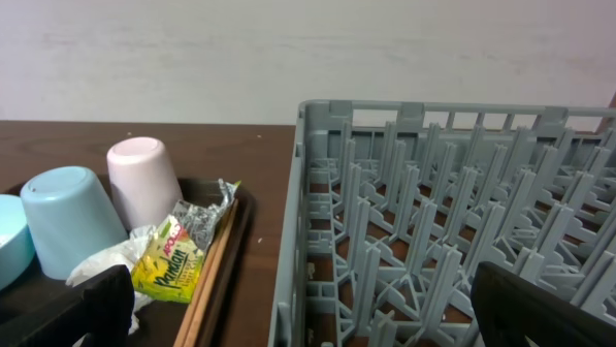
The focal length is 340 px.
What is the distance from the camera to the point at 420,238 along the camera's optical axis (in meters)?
0.286

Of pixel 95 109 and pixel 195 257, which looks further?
pixel 95 109

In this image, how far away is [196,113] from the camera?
602 millimetres

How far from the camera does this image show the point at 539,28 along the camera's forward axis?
1.746ft

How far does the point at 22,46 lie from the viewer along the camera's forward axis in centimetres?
54.4

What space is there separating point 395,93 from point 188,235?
42.7 centimetres

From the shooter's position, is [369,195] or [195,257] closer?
[195,257]

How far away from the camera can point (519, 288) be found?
76 mm

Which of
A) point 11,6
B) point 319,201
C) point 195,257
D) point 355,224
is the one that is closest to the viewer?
point 355,224

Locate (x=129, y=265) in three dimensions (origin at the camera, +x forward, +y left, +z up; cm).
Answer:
(29.0, 15.7, -8.1)

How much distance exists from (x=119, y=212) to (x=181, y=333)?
15.6 centimetres

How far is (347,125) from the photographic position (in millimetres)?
436

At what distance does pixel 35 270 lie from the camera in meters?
0.308

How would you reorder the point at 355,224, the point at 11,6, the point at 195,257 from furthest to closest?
the point at 11,6, the point at 195,257, the point at 355,224

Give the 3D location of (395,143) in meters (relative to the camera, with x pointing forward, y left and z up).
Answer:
(0.428, -0.111, 0.039)

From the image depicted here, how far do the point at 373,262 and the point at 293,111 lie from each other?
1.365 feet

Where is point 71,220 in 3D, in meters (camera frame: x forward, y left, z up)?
(0.276, 0.199, -0.039)

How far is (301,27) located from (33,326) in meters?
0.538

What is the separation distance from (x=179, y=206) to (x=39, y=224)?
114 millimetres

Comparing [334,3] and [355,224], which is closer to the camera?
[355,224]

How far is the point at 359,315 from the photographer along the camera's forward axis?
26.1 cm

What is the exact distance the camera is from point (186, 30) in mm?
531

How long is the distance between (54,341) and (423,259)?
27.9cm
